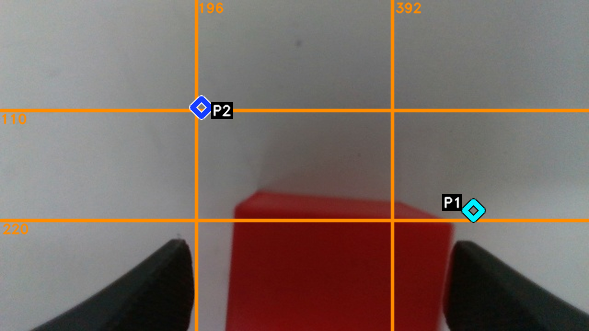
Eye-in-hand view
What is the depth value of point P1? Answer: about 14 centimeters
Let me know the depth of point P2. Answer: about 13 centimeters
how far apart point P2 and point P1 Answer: about 9 centimeters
